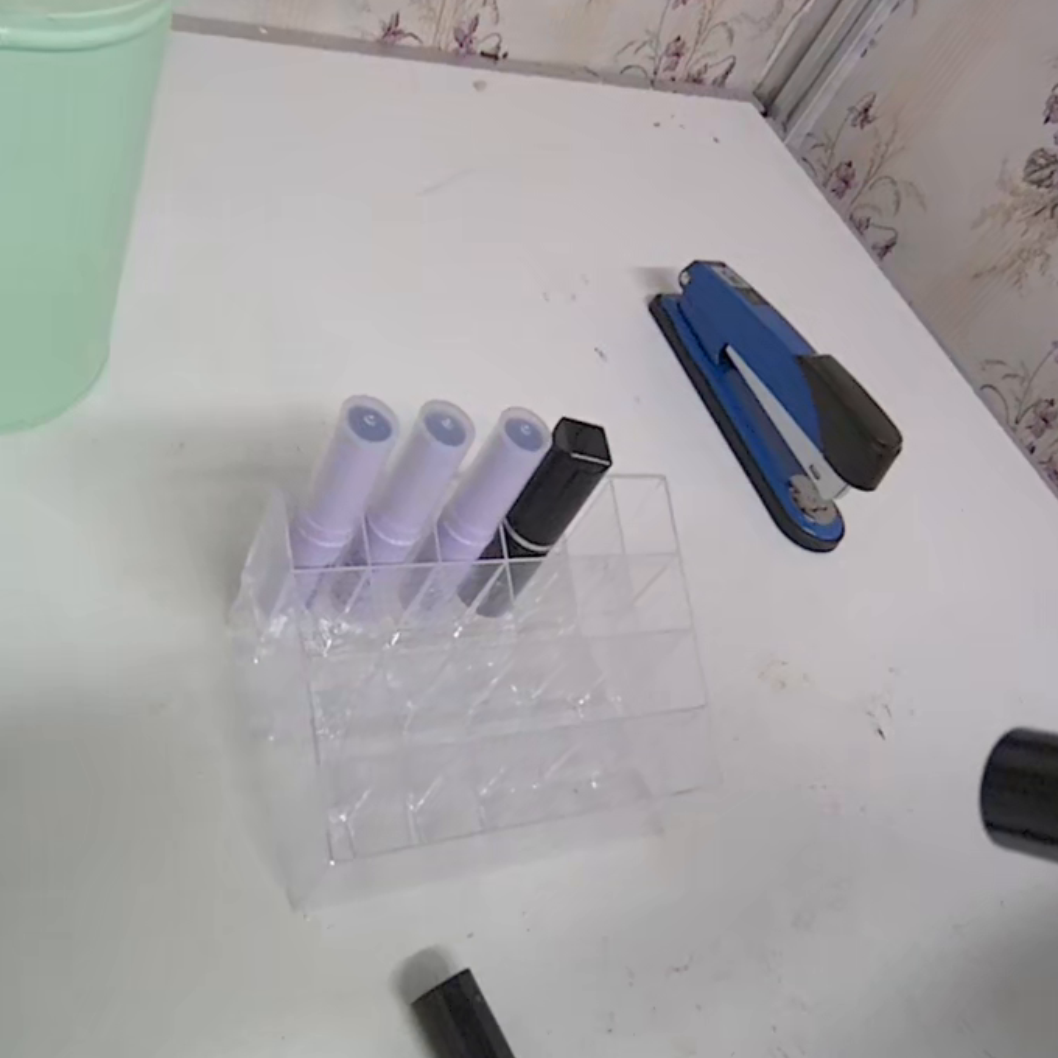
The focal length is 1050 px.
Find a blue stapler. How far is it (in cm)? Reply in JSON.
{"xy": [808, 430], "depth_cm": 49.7}
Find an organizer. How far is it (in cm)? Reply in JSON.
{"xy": [465, 702], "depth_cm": 36.9}
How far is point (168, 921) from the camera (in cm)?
29.6
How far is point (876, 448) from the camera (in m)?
0.474
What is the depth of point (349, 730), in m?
0.347
